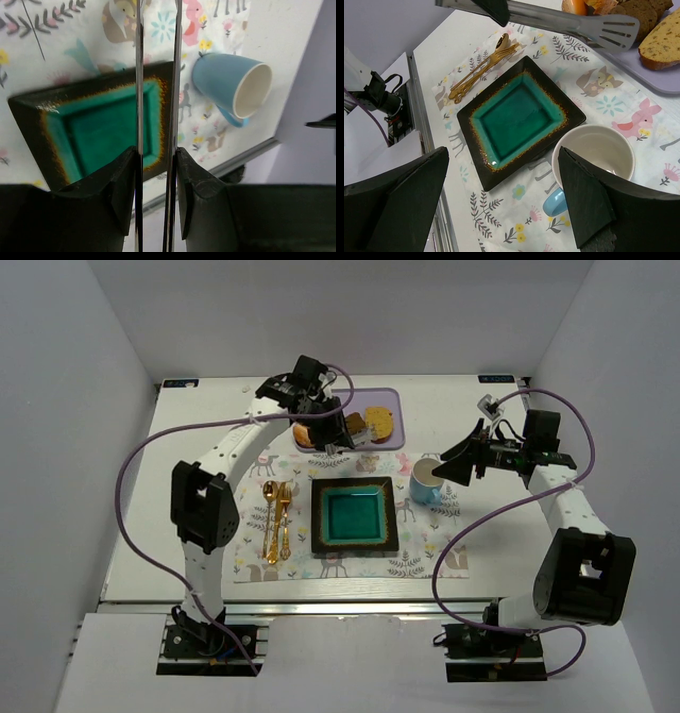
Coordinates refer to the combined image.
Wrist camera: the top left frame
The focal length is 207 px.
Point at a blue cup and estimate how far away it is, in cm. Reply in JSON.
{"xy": [231, 84], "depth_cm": 27.4}
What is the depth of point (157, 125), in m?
0.341
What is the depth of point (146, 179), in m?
0.383
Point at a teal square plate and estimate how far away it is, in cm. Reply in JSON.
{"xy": [23, 121], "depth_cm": 22.1}
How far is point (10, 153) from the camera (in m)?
0.248
